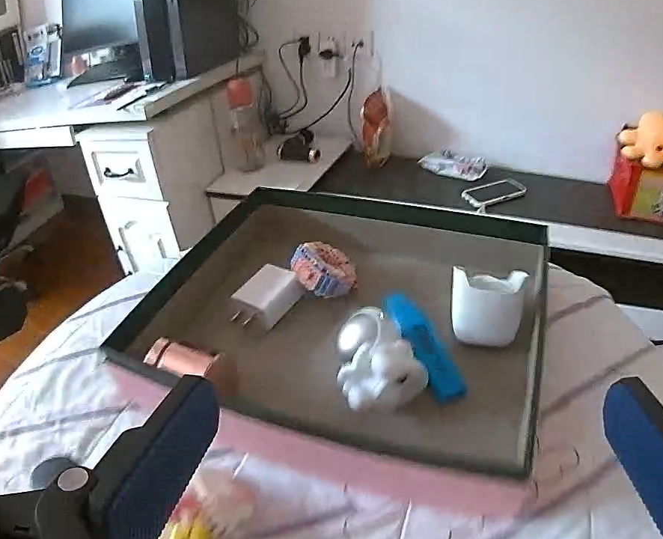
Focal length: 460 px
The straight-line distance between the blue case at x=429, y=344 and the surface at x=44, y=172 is 95.9 inches.
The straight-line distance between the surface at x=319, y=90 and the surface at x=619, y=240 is 37.5 inches.
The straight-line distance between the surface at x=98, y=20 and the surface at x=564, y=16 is 58.9 inches.
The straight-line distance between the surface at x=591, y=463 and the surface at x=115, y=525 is 10.5 inches.
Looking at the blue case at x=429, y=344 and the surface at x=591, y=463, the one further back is the blue case at x=429, y=344.
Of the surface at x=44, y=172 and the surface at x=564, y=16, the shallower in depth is the surface at x=564, y=16.
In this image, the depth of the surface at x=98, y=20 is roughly 51.5 inches.
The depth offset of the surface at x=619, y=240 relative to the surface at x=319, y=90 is -16.2 inches.
